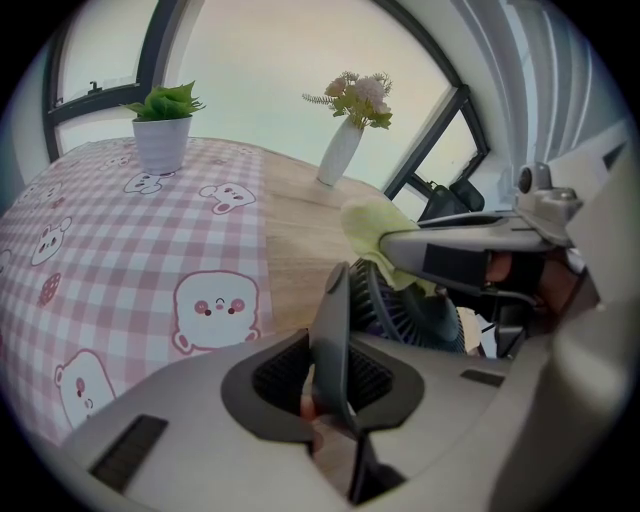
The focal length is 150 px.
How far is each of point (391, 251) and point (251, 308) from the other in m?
0.131

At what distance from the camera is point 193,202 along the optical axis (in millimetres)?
175

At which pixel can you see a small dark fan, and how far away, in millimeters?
[405,317], 89 millimeters

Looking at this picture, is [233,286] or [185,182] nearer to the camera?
[233,286]

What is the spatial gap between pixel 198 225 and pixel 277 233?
105mm

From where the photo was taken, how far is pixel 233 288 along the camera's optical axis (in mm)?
135

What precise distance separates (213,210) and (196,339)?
0.549 feet

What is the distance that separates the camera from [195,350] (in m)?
0.088

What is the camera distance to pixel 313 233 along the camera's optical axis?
244 mm

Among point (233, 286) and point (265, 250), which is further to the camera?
point (265, 250)

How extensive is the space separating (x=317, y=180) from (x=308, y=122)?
60.4 centimetres

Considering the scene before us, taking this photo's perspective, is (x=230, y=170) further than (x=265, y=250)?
Yes

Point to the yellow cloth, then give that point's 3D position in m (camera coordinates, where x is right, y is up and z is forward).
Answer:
[372, 229], at (0.042, 0.021, 0.114)

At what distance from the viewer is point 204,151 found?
0.281 metres

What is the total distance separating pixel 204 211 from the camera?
175 millimetres

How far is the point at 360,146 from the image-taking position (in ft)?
2.853

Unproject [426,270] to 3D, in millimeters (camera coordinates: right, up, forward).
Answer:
(65, -9, 79)

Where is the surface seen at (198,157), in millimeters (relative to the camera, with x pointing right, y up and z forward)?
(-276, 227, 254)

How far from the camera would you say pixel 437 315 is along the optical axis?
0.097m
